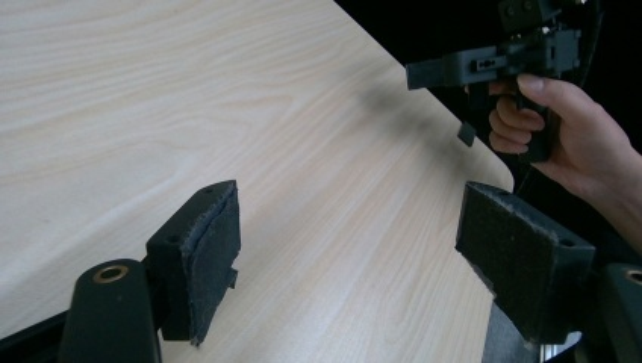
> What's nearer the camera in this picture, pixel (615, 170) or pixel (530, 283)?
Pixel (530, 283)
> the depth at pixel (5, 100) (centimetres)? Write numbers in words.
Sixteen centimetres
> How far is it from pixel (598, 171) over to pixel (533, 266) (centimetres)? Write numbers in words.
Twenty-nine centimetres
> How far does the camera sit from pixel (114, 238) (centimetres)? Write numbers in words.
Sixteen centimetres
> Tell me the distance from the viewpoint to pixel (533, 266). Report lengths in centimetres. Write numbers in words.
Seven centimetres
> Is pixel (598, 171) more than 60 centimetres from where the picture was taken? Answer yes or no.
No
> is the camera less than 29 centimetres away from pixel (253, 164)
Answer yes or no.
Yes
